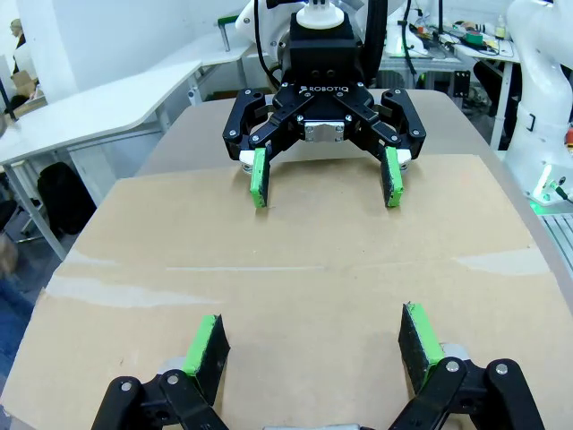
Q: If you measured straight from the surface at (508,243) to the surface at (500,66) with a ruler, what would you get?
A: About 2.125 meters.
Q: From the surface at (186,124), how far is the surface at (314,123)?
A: About 0.501 meters.
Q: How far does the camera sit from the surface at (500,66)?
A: About 1.578 meters.
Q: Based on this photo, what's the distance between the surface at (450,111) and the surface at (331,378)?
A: About 0.604 meters.
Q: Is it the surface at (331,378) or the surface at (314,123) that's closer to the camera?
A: The surface at (331,378).
